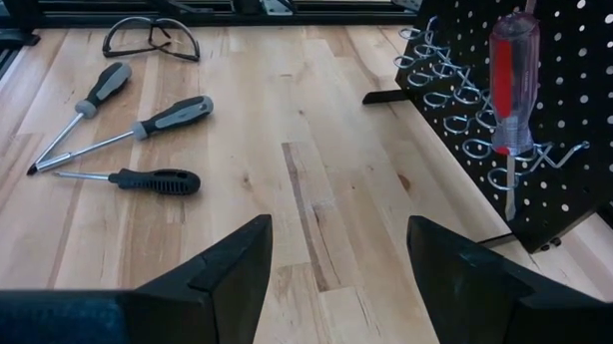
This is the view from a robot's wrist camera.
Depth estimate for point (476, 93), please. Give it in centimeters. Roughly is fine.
The camera sees point (476, 93) at a depth of 34 cm.
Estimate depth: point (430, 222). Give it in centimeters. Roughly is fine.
From the lens, point (430, 222) is about 10 cm away.
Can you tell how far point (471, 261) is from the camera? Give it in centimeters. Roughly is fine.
The distance from the camera to point (471, 261) is 7 cm.
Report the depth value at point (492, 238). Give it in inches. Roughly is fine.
The distance between the lens and point (492, 238) is 13 in.
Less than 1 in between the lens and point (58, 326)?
no
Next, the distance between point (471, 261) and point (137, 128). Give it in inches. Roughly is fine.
The real-world distance between point (471, 261) and point (137, 128) is approximately 16 in.
